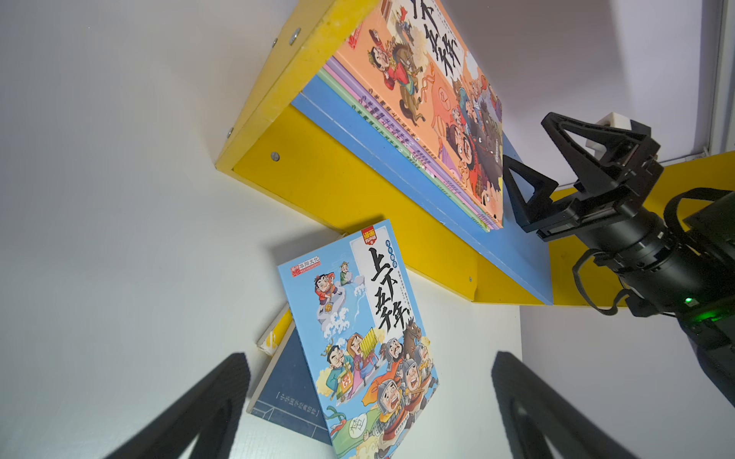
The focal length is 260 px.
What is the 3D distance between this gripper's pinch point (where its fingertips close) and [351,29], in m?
0.132

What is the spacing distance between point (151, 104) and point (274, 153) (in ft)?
0.341

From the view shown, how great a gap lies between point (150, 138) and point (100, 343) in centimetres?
14.5

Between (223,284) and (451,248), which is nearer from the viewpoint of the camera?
(223,284)

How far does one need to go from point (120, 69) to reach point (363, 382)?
1.154ft

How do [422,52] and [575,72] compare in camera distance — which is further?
[575,72]

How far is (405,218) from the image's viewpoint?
41.6cm

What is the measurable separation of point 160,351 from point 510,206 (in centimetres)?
40.3

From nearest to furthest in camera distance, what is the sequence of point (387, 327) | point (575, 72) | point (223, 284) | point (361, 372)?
point (223, 284)
point (361, 372)
point (387, 327)
point (575, 72)

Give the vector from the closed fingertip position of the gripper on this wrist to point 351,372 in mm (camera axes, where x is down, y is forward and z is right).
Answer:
(103, 183, -19)

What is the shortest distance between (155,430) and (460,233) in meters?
0.249

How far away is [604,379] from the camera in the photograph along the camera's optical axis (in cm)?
57.5

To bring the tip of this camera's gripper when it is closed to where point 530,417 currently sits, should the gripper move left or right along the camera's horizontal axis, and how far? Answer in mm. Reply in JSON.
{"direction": "right", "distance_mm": 48}

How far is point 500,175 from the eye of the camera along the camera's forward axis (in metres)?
0.294

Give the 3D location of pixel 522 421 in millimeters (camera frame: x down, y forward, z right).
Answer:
(59, 80, 48)

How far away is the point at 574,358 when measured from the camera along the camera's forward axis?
618 millimetres

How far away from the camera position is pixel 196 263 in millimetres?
216

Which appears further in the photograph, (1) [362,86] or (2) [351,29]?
(1) [362,86]

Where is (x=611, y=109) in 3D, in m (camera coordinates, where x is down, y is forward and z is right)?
(-0.221, 0.543, 0.514)

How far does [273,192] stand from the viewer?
0.268m

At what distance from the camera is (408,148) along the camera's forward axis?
19.7 cm

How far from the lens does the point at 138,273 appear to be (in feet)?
0.624

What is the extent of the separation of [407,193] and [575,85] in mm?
536

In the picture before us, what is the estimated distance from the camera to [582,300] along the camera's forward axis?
406 millimetres

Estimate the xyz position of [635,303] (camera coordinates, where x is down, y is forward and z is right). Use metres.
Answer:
(0.083, 0.274, 0.285)

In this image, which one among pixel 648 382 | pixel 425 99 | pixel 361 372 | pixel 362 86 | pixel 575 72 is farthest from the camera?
pixel 648 382

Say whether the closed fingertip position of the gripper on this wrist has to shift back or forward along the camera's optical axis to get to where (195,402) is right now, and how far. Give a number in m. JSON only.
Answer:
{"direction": "back", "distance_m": 0.026}
